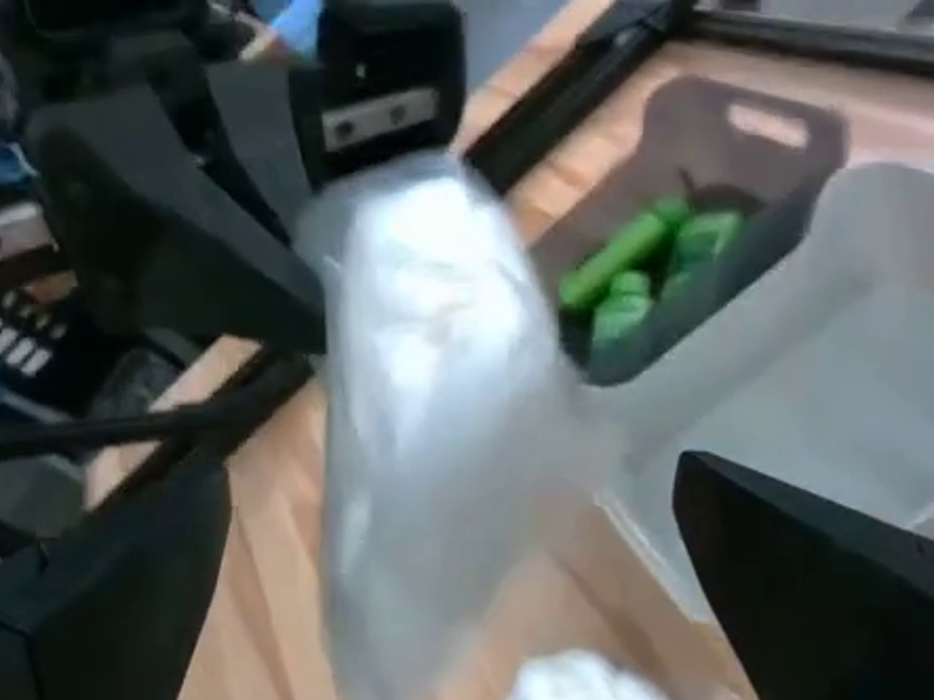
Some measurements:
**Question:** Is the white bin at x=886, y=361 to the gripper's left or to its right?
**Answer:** right

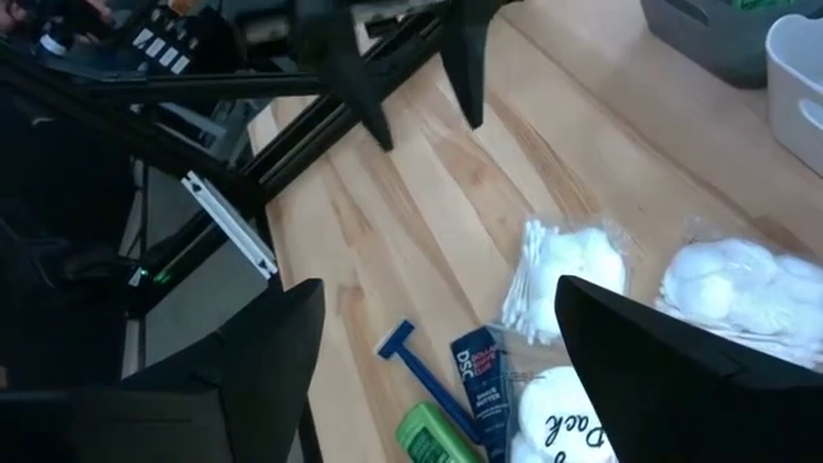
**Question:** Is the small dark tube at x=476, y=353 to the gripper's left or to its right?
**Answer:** right

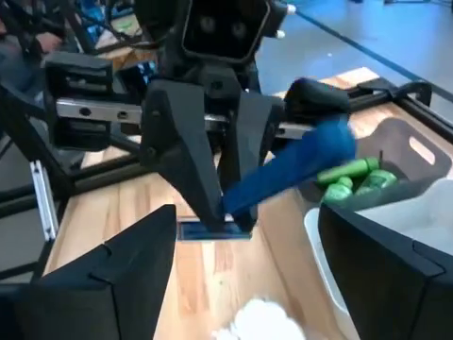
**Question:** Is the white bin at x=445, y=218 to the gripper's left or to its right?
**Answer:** right

